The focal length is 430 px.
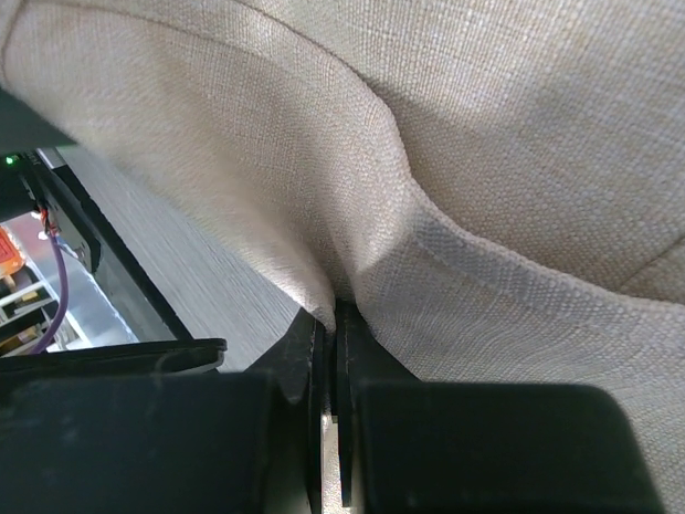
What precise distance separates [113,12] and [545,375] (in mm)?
132

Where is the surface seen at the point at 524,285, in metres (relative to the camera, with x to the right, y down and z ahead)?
(0.035, 0.006, 0.083)

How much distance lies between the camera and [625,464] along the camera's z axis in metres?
0.03

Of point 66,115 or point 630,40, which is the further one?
point 66,115

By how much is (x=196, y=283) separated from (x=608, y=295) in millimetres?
220

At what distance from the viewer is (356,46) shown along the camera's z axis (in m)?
0.09

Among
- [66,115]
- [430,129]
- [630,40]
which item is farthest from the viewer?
[66,115]

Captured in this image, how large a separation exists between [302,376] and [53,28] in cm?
10.0

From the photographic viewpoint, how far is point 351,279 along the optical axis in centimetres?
12.6

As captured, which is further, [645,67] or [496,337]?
[496,337]

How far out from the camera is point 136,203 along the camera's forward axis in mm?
256

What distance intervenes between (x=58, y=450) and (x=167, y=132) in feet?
0.31

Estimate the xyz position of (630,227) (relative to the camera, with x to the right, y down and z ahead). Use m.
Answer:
(0.050, -0.005, 0.075)

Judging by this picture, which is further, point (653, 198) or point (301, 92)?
point (301, 92)

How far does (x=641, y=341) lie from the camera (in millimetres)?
75

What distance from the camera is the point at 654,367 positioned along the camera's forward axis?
3.02 inches

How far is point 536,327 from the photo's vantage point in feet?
0.29

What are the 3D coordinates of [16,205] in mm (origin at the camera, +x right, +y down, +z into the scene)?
(-276, -44, 362)

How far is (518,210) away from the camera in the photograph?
85 millimetres

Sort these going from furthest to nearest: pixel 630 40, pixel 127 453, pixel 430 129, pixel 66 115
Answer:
pixel 66 115
pixel 430 129
pixel 630 40
pixel 127 453

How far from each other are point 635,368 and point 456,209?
45mm

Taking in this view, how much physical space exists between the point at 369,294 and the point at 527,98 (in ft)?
0.20

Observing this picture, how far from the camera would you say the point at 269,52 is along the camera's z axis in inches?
4.17
